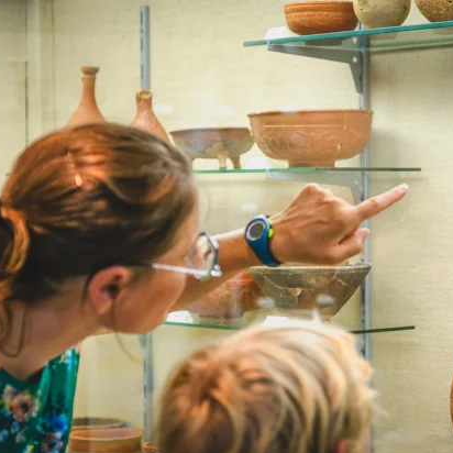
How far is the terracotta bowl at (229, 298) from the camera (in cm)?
312.1
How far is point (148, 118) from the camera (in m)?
3.328
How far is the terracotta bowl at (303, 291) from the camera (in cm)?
294.1
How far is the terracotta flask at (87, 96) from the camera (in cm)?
345.1
